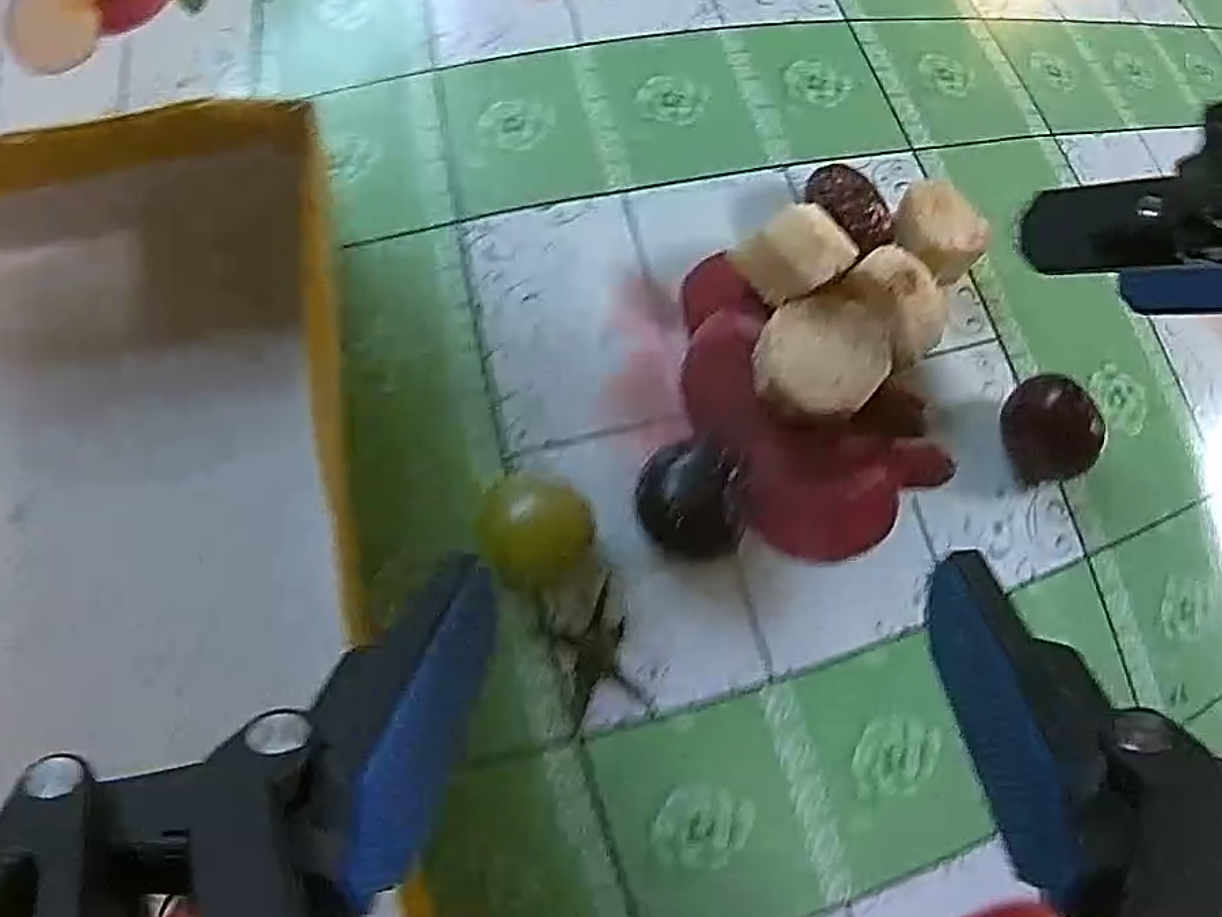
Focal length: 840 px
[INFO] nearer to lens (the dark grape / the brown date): The dark grape
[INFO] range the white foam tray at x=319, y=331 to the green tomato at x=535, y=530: 6.1 cm
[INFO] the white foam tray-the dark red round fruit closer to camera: The white foam tray
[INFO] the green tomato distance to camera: 17.0 cm
